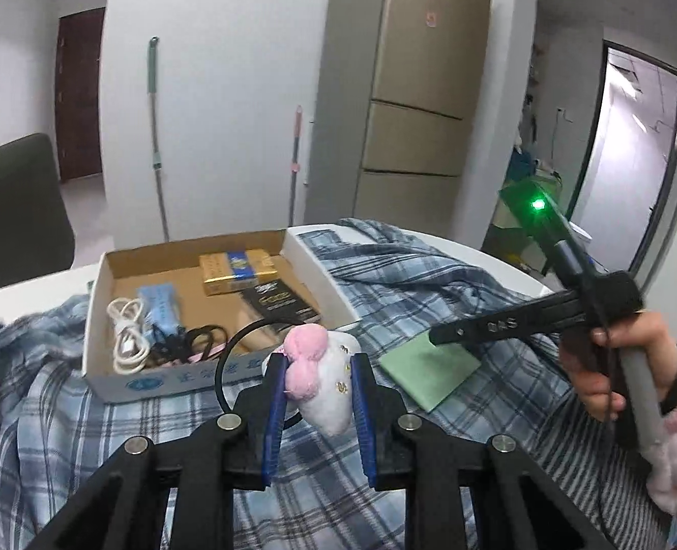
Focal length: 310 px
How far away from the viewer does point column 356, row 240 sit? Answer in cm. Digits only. 51.2
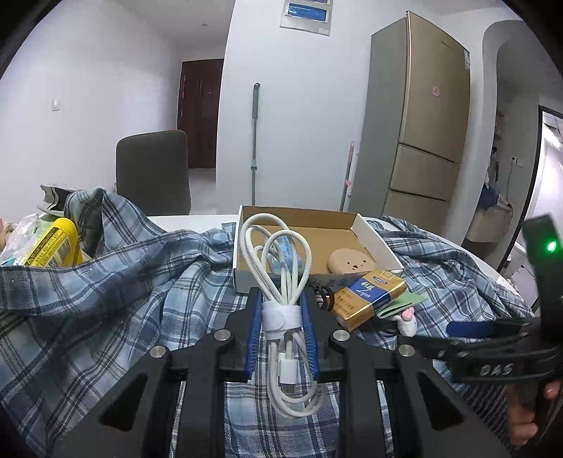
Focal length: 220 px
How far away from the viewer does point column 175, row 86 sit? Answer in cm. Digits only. 274.3
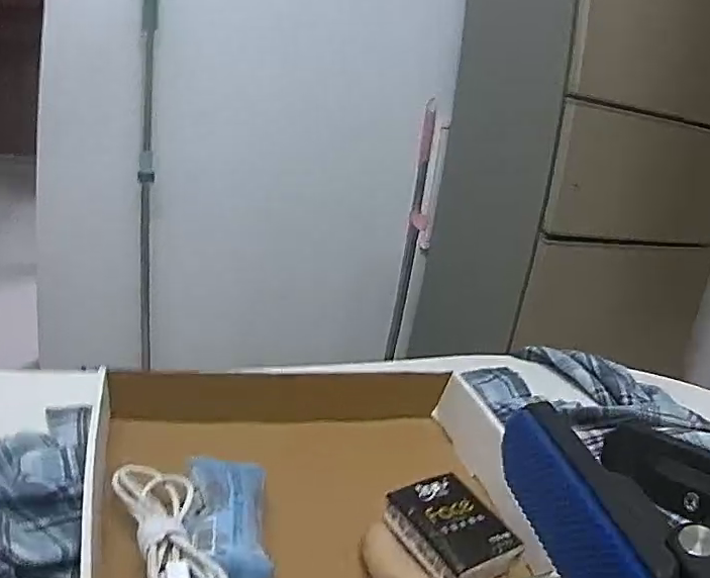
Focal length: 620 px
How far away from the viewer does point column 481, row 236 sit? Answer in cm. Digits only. 132.0
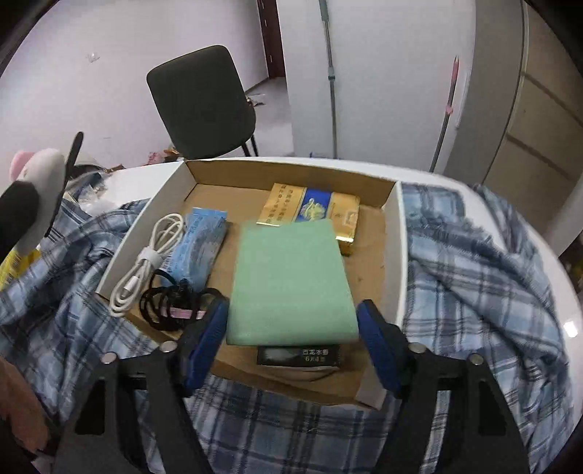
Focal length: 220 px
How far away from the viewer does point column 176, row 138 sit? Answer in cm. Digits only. 87.1
